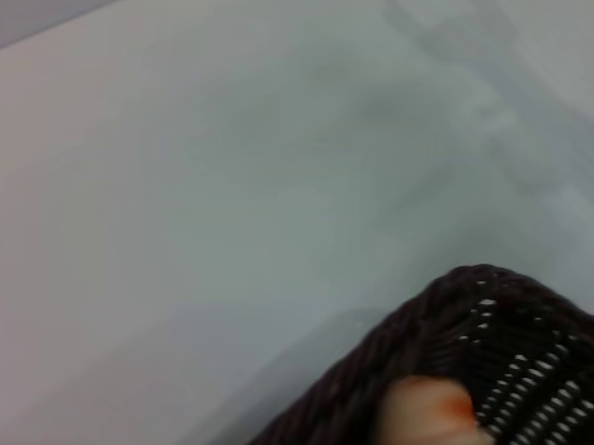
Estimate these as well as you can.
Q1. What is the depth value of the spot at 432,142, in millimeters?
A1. Maybe 542 mm.

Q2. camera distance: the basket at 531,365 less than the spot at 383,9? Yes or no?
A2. Yes

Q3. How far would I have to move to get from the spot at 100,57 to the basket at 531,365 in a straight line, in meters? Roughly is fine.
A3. Straight line: 0.35 m.

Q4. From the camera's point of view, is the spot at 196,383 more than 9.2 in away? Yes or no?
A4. Yes

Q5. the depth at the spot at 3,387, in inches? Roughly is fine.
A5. It's 15 in away.

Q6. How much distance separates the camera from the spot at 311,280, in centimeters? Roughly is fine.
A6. Around 46 cm.

